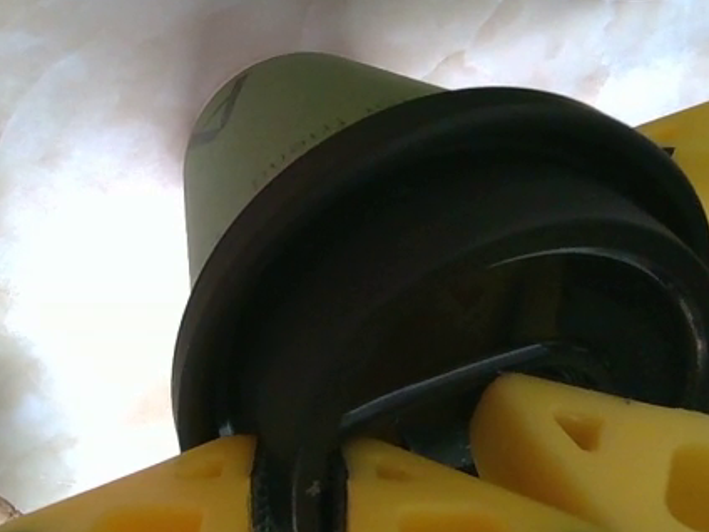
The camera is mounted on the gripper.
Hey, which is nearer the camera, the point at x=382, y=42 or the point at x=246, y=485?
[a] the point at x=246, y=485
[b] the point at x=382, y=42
[a]
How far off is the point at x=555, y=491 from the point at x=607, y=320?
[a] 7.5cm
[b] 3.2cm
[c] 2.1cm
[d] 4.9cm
[b]
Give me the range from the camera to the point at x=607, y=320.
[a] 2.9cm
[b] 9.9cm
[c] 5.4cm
[b]
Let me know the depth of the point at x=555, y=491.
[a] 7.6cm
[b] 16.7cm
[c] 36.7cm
[a]
